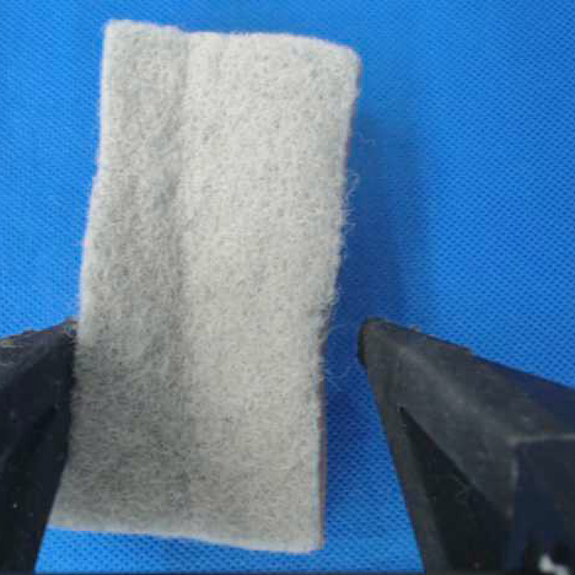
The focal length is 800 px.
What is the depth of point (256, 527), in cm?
15.2
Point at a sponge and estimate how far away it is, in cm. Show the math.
Location: (214, 283)
Edge pixels: (186, 537), (240, 35)
Span in the image = √((240 - 186)² + (537 - 35)²) = 505 px
Real span ≈ 10.3 cm
Distance = focal length · real span / span in the image = 800 · 10.3 / 505 = 16.3 cm
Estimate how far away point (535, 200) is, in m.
0.198
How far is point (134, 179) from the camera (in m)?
0.155
